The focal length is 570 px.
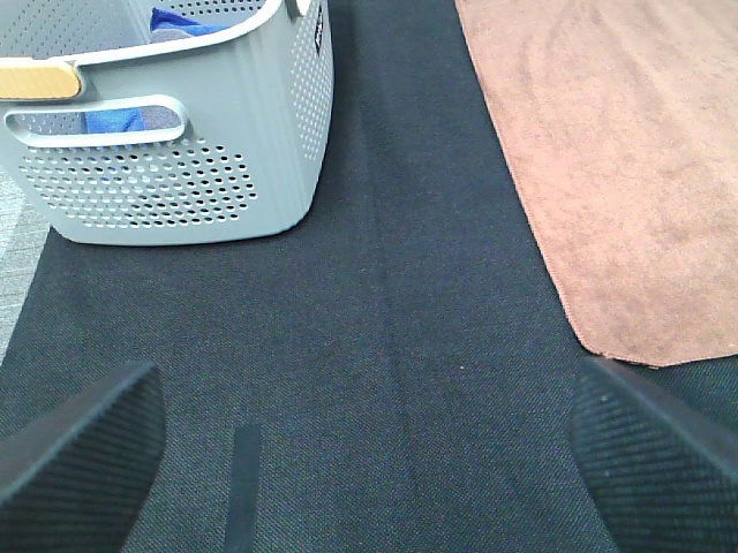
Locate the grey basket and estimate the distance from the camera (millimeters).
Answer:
(174, 151), 397 millimeters

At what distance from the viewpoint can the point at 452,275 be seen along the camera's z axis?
0.438m

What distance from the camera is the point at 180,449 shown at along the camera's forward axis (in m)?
0.370

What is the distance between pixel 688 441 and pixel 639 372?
12.66 inches

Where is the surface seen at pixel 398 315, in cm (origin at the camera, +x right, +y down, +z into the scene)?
(2.3, 4.7, 42.0)

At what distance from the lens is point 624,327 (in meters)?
0.396

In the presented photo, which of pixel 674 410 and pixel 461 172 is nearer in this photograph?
pixel 674 410

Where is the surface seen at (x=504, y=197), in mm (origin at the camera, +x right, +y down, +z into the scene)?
(117, -46, 486)

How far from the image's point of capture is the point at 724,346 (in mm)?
380

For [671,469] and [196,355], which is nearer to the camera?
[671,469]

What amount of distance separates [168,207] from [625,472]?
1.313 ft

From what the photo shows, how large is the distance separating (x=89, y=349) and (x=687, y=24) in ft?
2.194

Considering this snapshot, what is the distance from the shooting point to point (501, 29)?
653 mm

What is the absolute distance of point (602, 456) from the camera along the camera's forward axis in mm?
108

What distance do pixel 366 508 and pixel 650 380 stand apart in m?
0.198

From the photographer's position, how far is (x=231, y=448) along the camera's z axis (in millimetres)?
367

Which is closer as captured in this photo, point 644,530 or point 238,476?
point 644,530

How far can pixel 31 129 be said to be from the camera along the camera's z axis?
411 mm
